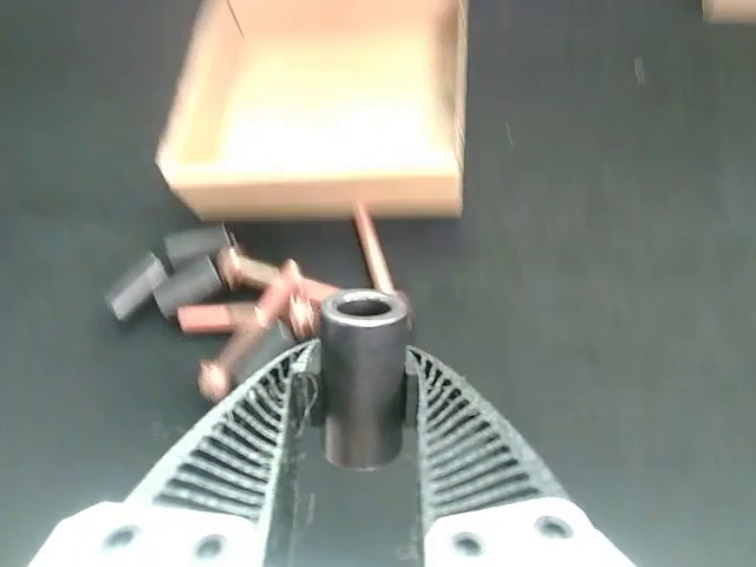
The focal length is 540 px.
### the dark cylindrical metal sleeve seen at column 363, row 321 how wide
1.8 cm

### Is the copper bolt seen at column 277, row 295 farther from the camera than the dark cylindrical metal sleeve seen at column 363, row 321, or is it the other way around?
The copper bolt

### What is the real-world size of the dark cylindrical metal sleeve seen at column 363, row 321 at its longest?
4.1 cm

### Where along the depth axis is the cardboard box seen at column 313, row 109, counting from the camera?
36.4 cm

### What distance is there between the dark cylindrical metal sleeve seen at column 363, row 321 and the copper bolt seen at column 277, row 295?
18.5 cm

